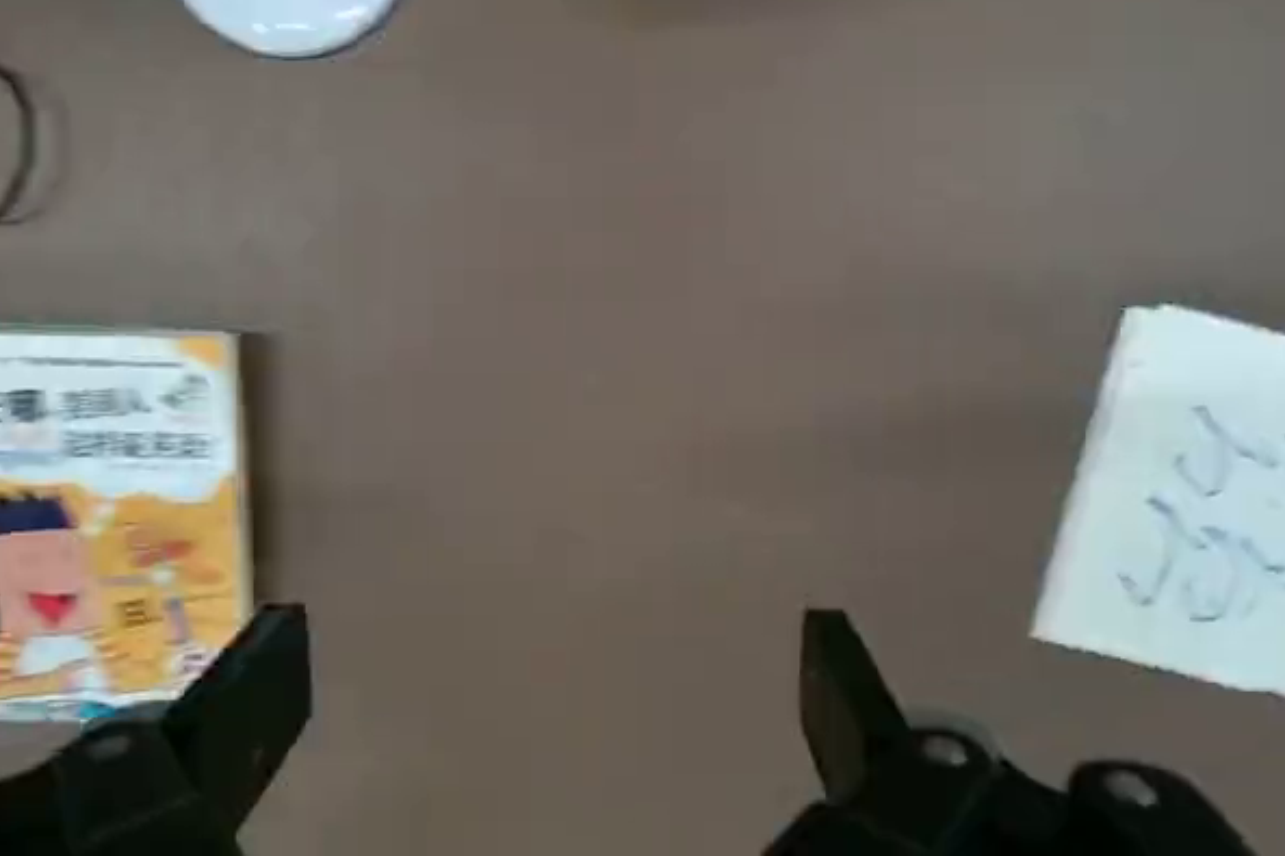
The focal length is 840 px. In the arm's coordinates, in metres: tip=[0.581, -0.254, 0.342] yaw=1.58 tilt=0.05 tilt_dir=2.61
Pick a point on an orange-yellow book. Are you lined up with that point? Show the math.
Orange-yellow book: at (87, 445)
Going straight down, the gripper lands at: (585, 384)
Gap right in the picture ≈ -0.287 m
Gap up in the picture ≈ -0.031 m
Picture right, in the arm's axes = (cos(yaw), sin(yaw)) = (cos(1.58), sin(1.58)) = (-0.009, 1.000)
Picture up, in the arm's axes = (-sin(yaw), cos(yaw)) = (-1.000, -0.009)
Move = gap right × picture right + gap up × picture up = -0.287 × (-0.009, 1.000) + (-0.031) × (-1.000, -0.009) = (0.034, -0.287) m
Target = tip + move = (0.581, -0.254) + (0.034, -0.287) = (0.615, -0.541) m
Length of the move = √(0.034² + (-0.287)²) = 0.289 m
Lined up (within 0.02 m)? 0.289 ≥ 0.02, so no
